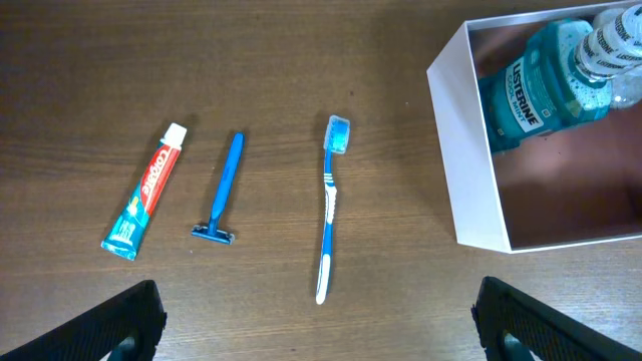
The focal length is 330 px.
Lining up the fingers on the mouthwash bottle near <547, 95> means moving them 16.0 cm to the right and 2.6 cm up.
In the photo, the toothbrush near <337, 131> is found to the right of the gripper.
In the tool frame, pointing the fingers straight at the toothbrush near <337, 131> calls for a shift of 1.6 cm to the right and 2.9 cm down.
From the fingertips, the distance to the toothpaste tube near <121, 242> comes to 30.0 cm.
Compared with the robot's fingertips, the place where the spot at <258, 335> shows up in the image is lower.
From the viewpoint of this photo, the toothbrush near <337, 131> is 33.3 cm away.
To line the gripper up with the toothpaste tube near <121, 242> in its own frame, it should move 19.7 cm to the left and 12.2 cm down.
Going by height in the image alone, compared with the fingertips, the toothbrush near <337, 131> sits higher.
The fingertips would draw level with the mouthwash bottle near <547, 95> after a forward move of 16.2 cm.
